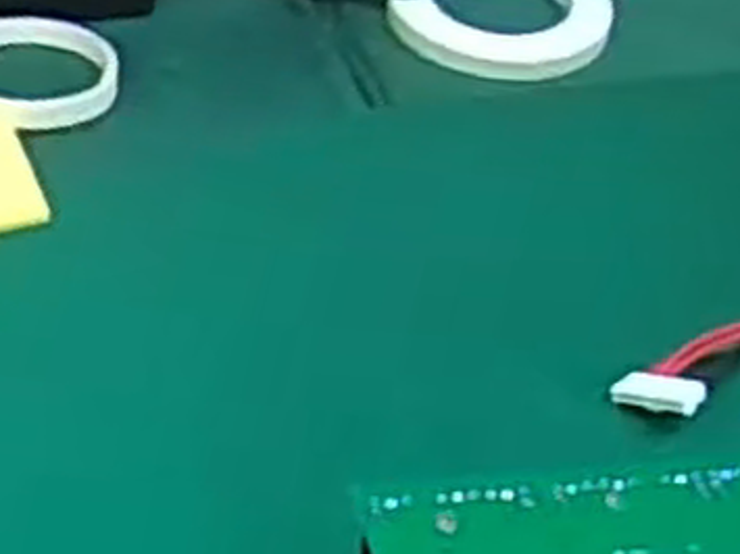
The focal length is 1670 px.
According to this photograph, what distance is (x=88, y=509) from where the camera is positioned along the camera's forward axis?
62.2 centimetres

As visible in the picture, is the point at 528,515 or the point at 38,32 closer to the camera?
the point at 528,515

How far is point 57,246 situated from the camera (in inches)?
28.72

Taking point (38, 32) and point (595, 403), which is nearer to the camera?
point (595, 403)

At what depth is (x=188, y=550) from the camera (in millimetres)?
601

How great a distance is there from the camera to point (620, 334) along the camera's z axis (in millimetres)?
700

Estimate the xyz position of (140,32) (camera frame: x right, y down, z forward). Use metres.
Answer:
(-0.118, -0.126, 0.854)

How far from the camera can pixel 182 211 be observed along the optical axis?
2.459ft

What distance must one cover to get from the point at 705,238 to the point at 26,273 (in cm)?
30.1

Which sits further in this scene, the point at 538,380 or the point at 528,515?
the point at 538,380

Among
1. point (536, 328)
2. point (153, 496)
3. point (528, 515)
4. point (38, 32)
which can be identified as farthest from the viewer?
point (38, 32)

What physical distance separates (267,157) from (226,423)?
175mm

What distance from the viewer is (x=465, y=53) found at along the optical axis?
2.840 feet

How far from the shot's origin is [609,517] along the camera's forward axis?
540mm

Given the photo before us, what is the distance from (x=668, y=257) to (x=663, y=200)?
0.158 feet

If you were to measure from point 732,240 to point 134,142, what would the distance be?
0.918 feet

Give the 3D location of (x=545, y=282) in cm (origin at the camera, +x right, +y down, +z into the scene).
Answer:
(7.7, 0.2, 73.1)

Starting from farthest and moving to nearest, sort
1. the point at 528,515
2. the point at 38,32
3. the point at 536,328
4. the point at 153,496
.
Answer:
the point at 38,32, the point at 536,328, the point at 153,496, the point at 528,515

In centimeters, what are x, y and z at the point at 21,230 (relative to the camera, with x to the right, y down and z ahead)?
(-15.4, -2.1, 73.6)

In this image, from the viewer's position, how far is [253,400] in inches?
26.01

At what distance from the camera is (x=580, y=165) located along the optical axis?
799mm

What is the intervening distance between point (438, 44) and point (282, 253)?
187mm

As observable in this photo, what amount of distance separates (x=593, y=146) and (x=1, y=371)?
1.011 ft
